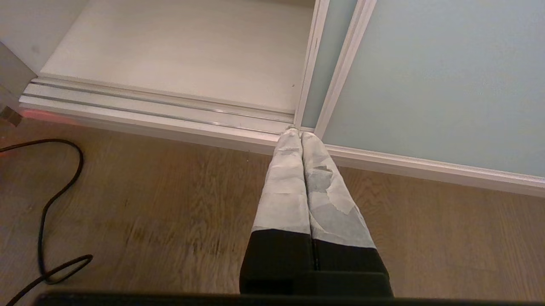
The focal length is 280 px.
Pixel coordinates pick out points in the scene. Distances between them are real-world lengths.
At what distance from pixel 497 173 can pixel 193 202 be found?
0.787 metres

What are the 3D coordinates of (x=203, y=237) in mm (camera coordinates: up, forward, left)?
(-205, 672, 173)

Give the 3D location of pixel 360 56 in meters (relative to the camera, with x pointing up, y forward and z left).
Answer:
(0.155, 0.437, -0.138)

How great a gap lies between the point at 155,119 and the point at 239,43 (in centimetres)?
34.1

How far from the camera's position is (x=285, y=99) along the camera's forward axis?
759 mm

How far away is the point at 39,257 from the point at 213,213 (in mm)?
405

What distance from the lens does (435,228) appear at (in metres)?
0.712

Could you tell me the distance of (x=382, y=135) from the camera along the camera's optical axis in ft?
2.051

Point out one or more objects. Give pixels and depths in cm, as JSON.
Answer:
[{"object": "door", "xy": [446, 76], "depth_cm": 45.1}]

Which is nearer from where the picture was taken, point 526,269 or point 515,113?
point 515,113

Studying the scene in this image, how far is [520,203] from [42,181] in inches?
50.77

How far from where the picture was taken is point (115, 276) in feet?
2.054

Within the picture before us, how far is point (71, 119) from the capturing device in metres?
0.763

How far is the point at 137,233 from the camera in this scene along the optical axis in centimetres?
66.9

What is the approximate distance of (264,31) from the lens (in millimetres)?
863

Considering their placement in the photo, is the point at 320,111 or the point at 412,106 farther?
the point at 320,111

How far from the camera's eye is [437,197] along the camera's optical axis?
2.455 feet

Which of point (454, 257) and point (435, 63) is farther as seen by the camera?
point (454, 257)
